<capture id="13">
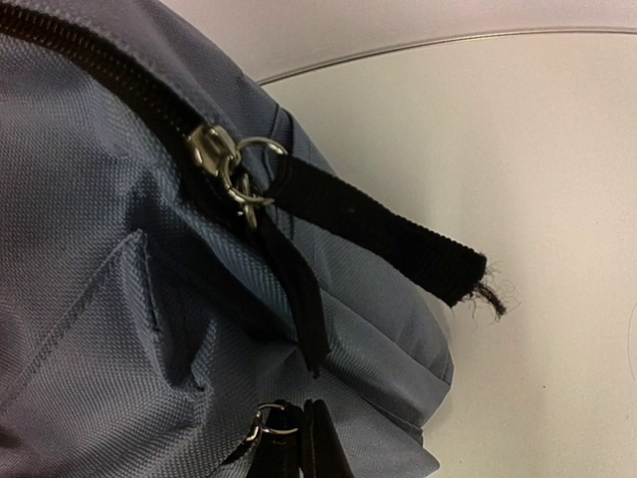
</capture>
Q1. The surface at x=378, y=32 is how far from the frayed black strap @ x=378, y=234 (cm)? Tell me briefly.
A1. I get 46.8 cm.

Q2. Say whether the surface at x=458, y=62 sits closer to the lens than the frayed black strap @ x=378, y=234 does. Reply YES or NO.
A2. NO

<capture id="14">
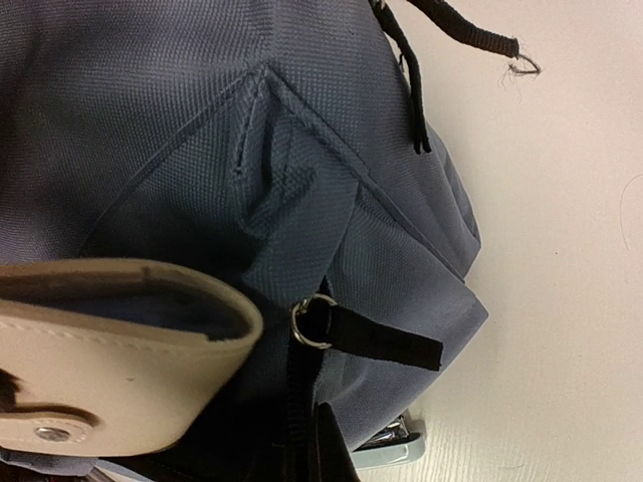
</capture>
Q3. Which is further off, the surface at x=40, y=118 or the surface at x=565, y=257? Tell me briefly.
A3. The surface at x=565, y=257 is the farther one.

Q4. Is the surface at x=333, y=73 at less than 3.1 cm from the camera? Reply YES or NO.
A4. NO

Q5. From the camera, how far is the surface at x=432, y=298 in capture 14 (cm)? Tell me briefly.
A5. It's 13.5 cm away.

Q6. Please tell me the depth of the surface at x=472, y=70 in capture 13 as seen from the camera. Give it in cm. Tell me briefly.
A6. I'd estimate 32.9 cm.

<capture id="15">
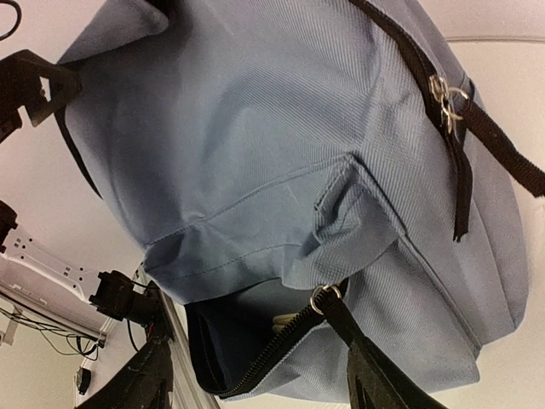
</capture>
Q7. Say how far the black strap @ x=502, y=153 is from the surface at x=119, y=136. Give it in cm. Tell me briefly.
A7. It's about 24.4 cm.

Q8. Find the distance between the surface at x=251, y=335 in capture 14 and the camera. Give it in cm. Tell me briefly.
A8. Roughly 6.4 cm from the viewpoint.

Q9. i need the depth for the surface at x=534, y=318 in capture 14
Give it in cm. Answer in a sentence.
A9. The camera is 21.6 cm from the surface at x=534, y=318 in capture 14.

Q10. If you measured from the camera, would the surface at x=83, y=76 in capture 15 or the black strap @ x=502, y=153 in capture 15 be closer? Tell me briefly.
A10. Looks like the black strap @ x=502, y=153 in capture 15.

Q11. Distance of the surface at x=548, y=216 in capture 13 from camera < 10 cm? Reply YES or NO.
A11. NO

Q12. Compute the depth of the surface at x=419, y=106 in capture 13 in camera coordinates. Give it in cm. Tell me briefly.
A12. 33.8 cm from the camera.

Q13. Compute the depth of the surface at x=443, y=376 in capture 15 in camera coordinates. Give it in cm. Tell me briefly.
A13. The surface at x=443, y=376 in capture 15 sits about 14.5 cm away.

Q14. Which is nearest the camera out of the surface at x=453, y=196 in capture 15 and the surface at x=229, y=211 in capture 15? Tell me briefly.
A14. The surface at x=453, y=196 in capture 15 is nearer the lens.

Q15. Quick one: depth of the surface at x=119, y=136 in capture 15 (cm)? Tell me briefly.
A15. Looks like 21.2 cm.

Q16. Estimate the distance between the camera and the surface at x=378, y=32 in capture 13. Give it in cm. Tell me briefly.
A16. 42.2 cm.

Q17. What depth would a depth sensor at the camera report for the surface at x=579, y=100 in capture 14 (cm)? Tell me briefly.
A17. It's about 24.0 cm away.

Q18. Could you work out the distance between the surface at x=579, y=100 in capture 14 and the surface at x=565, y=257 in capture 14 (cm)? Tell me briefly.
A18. About 15.8 cm, straight-line.

